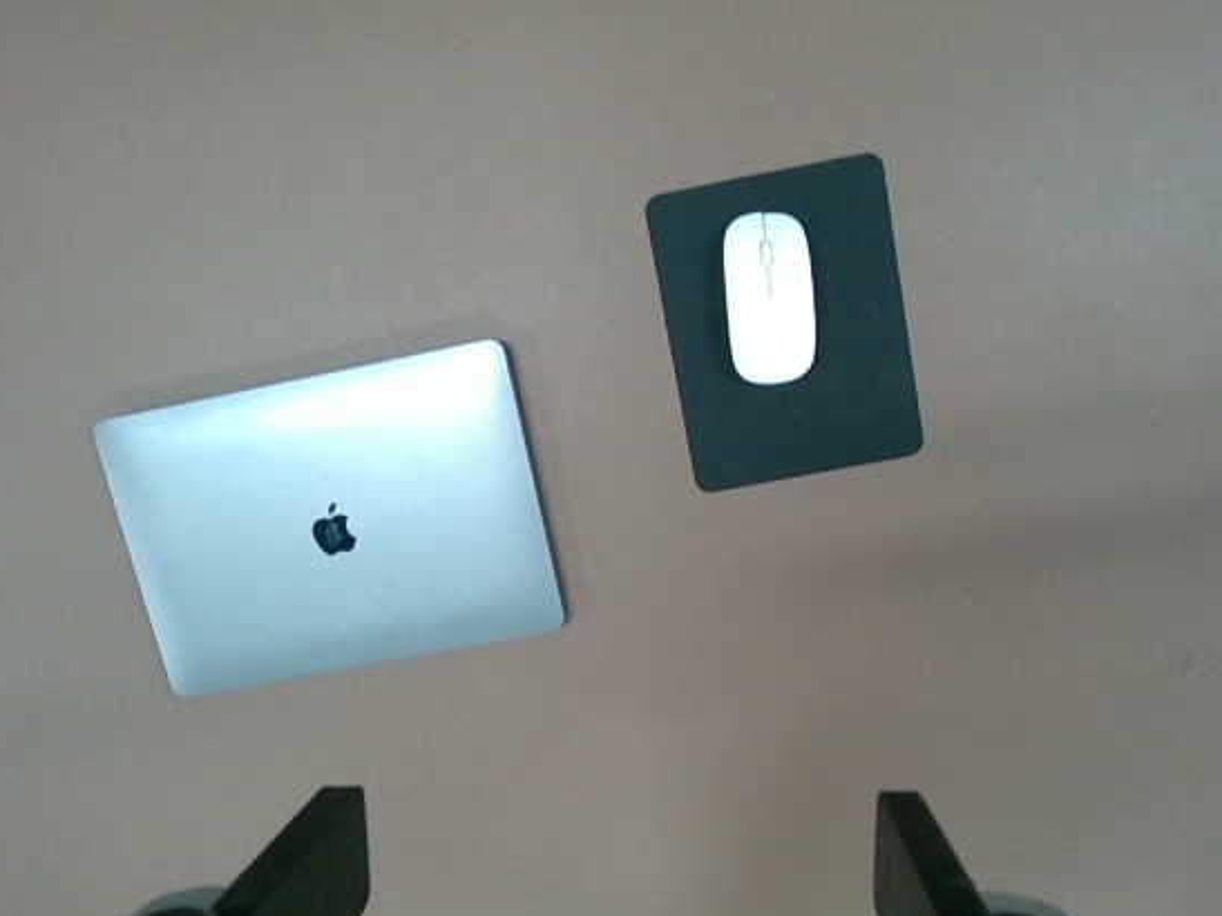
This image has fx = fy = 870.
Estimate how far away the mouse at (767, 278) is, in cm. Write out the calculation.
Actual span ≈ 11.2 cm
Opposite edges: (762, 214), (777, 383)
Apparent span = √((777 - 762)² + (383 - 214)²) = 170 px
Depth = focal length · actual span / apparent span = 870 · 11.2 / 170 = 57.3 cm
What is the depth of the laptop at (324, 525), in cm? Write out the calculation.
Actual span ≈ 30.5 cm
Opposite edges: (135, 565), (533, 482)
Apparent span = √((533 - 135)² + (565 - 482)²) = 407 px
Depth = focal length · actual span / apparent span = 870 · 30.5 / 407 = 65.2 cm
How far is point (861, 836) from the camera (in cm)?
67.1
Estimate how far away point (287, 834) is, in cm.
13.1
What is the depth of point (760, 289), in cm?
57.0
